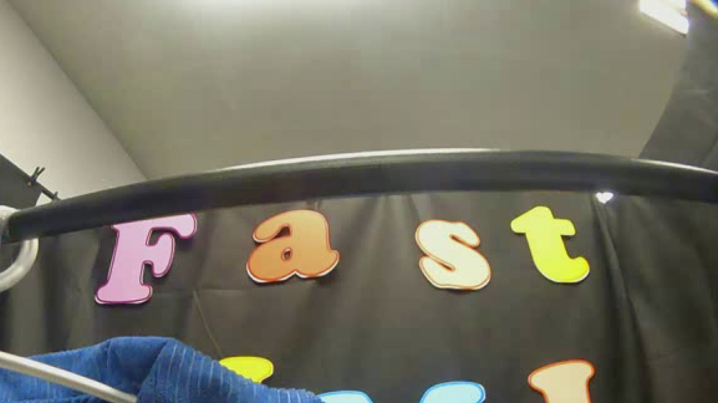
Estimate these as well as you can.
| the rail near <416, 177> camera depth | 15.4 centimetres |
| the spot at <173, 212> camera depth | 15.0 centimetres |
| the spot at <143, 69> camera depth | 188.6 centimetres |
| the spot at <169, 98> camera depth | 210.7 centimetres |
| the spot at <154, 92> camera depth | 203.9 centimetres |
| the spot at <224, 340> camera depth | 74.5 centimetres |
